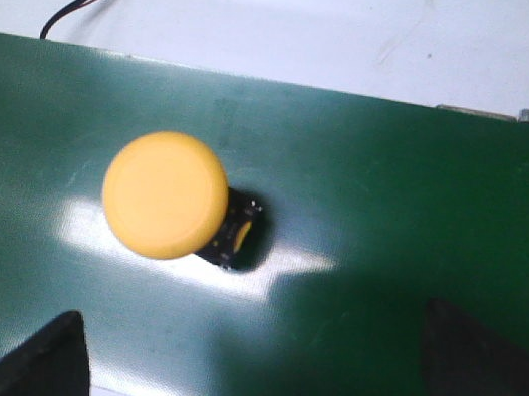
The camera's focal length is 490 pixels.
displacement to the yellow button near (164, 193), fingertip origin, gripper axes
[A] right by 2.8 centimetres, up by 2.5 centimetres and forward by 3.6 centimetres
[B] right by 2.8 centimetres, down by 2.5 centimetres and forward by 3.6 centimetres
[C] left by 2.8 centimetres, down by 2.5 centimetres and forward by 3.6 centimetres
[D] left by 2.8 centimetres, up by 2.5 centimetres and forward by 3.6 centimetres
[D] left by 2.8 centimetres, up by 2.5 centimetres and forward by 3.6 centimetres
